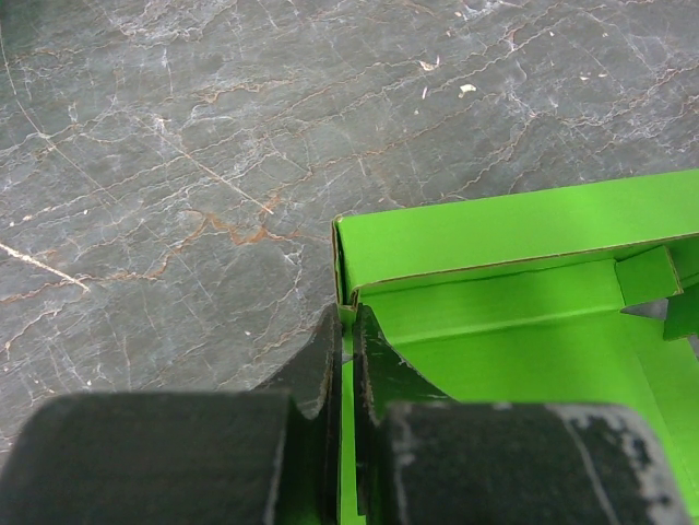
Tell me if the tool tip is pointed at the green cardboard near [500, 294] with no more than 50 millimeters of miss. (yes/no)
=> No
From where this photo was taken, how far away is the green cardboard near [500, 294], in millimetres?
=> 182 millimeters
